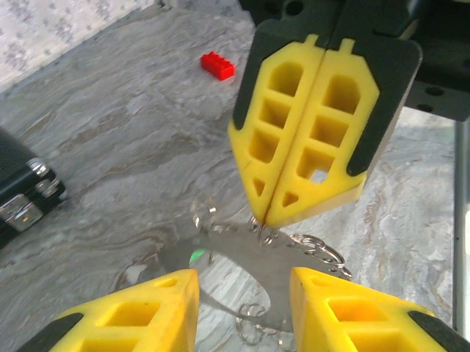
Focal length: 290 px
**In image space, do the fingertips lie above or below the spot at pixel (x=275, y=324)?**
Above

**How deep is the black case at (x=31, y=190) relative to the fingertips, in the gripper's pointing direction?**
Around 7.7 in

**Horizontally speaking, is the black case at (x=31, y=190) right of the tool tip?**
Nope

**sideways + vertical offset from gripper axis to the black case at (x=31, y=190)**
Left by 8.8 in / down by 2.9 in

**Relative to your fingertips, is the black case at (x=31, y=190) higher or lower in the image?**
Higher

